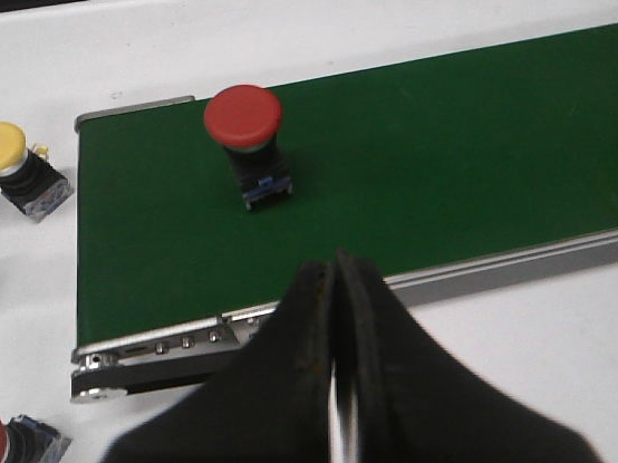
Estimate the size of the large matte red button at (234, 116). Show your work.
Real size ≈ 3.7 cm
Edge pixels: (204, 116), (281, 116)
Apparent size = 281 − 204 = 77 px
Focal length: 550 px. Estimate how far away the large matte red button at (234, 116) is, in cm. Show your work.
Distance = focal length × real size ÷ apparent size = 550 × 3.7 ÷ 77 = 26.4 cm
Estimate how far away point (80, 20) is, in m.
0.493
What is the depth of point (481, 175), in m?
0.334
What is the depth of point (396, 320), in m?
0.089
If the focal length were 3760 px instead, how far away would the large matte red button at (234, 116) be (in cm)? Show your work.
Distance = focal length × real size ÷ apparent size = 3760 × 3.7 ÷ 77 = 180.7 cm
